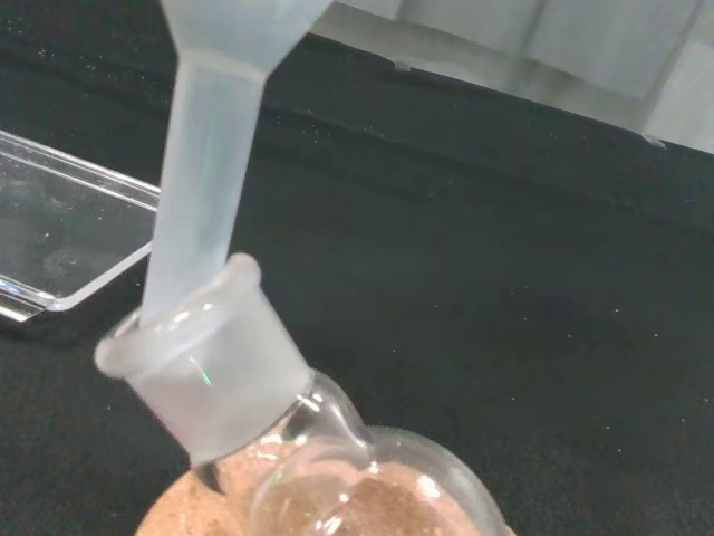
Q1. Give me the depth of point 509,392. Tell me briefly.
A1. The camera is 24.1 cm from point 509,392.

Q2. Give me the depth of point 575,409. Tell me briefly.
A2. The camera is 24.3 cm from point 575,409.

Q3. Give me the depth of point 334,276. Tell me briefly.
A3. The camera is 28.1 cm from point 334,276.

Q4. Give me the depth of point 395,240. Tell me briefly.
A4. The camera is 33.0 cm from point 395,240.

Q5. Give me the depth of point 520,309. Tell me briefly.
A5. The camera is 30.0 cm from point 520,309.

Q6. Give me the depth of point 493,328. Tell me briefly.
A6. The camera is 27.8 cm from point 493,328.

